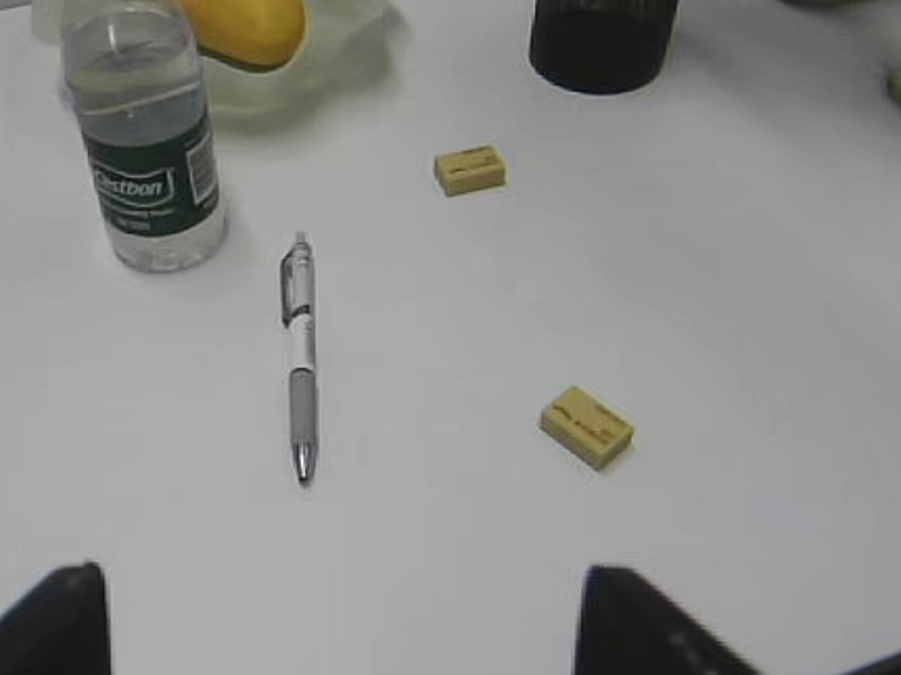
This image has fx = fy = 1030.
The eraser: how far in front of the fingers, along the direction the hand points?
Answer:
28.5 cm
sideways offset the grey pen vs gripper
Answer:
left 1.2 cm
How far ahead of the fingertips is the grey pen, measured along the gripper's pointing direction?
Answer:
32.8 cm
